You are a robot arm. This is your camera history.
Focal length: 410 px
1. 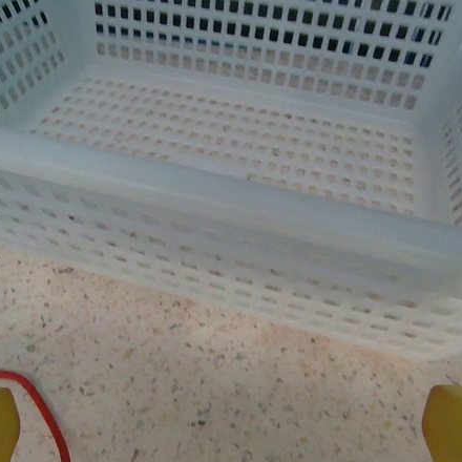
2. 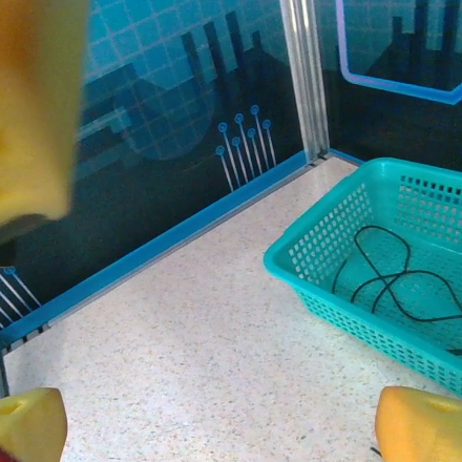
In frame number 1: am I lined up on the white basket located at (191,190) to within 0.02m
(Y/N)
N
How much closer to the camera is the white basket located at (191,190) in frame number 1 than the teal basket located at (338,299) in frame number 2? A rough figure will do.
0.33m
